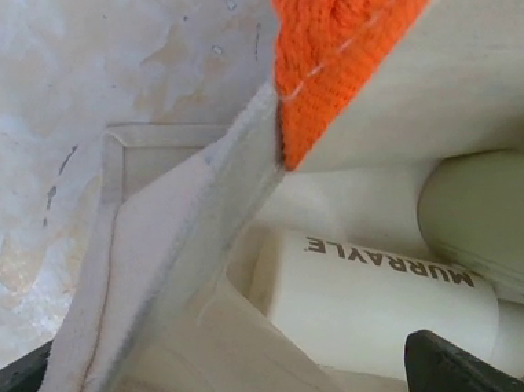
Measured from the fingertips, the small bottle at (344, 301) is 12 cm away.
